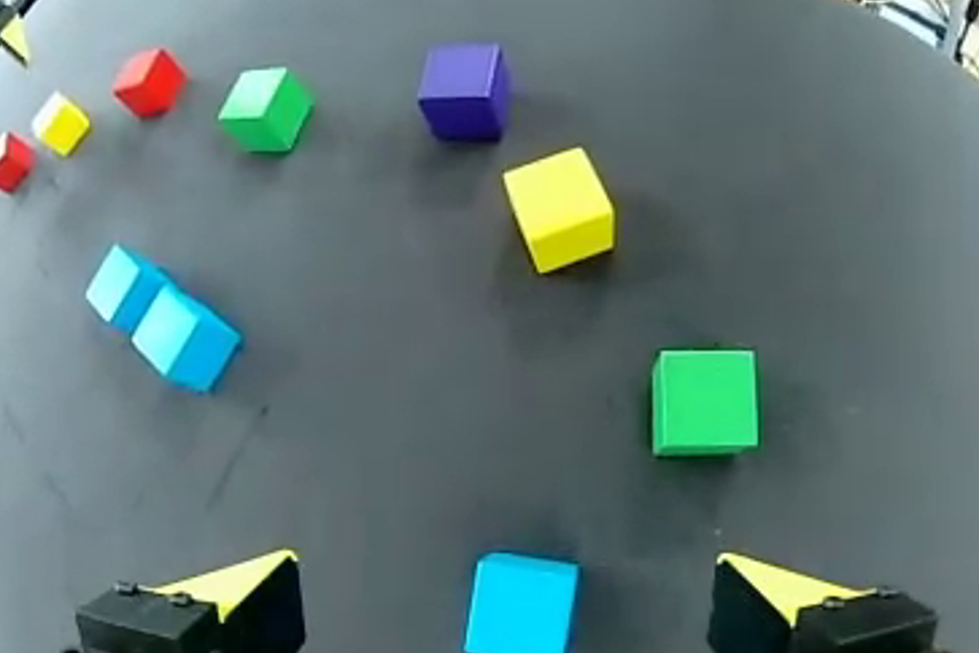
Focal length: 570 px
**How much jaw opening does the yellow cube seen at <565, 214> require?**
3.2 centimeters

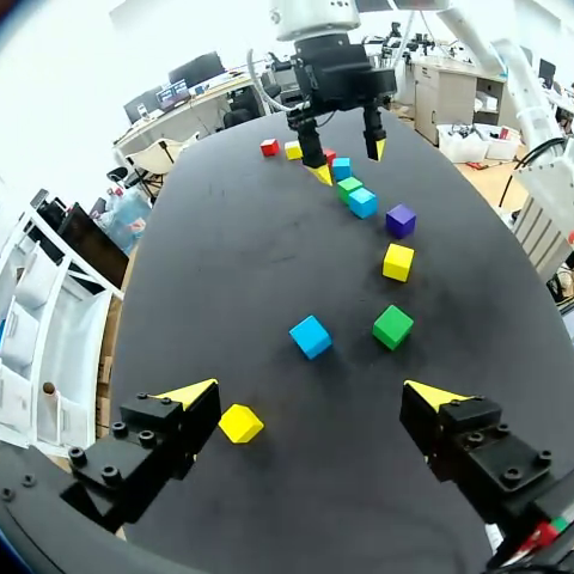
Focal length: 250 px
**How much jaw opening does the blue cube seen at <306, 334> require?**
3.2 centimeters

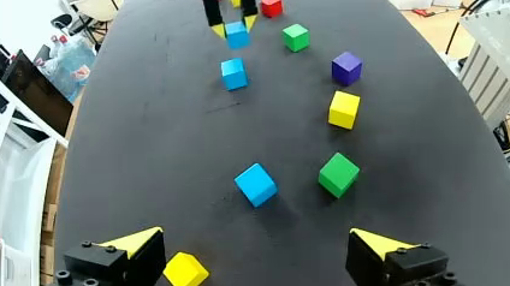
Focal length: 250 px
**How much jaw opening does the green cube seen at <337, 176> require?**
3.2 centimeters

